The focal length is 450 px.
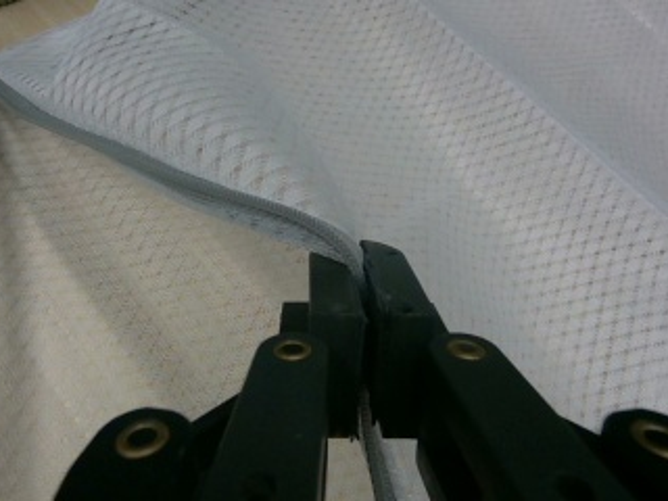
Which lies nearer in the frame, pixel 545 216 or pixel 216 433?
pixel 216 433

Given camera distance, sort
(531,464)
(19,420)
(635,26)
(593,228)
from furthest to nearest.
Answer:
(635,26)
(593,228)
(19,420)
(531,464)

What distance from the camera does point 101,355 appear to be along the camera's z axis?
16.3cm

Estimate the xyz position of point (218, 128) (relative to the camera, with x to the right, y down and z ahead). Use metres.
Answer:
(-0.039, -0.041, 0.150)

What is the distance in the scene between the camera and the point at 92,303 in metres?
0.169

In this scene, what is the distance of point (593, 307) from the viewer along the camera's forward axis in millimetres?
197

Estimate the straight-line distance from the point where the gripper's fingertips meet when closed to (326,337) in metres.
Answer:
0.034

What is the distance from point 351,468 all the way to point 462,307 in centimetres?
8.0

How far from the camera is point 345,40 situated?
0.234 m

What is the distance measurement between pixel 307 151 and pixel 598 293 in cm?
14.0

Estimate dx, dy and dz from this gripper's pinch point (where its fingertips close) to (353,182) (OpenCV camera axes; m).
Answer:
(0.006, -0.040, 0.096)

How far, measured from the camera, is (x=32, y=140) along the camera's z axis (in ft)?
0.616

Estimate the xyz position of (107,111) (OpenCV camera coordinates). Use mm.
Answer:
(-84, -52, 164)

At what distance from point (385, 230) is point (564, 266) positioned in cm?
8.0

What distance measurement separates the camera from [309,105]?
218mm

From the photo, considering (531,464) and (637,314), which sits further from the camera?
(637,314)

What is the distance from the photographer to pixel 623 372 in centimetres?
18.8

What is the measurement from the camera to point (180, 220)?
0.186 metres

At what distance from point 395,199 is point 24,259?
0.157 m

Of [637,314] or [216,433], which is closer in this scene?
[216,433]

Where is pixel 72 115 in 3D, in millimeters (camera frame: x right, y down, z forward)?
(-101, -52, 169)

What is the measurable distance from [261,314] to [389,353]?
0.357 feet

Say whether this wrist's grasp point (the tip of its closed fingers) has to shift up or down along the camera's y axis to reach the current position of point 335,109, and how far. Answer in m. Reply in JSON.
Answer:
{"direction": "up", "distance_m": 0.077}

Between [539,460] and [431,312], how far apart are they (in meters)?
0.031

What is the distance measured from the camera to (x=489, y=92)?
0.741 feet

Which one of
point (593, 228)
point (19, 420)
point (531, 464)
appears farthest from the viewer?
point (593, 228)

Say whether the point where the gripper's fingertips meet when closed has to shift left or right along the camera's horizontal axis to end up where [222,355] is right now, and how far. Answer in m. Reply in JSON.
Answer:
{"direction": "left", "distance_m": 0.046}
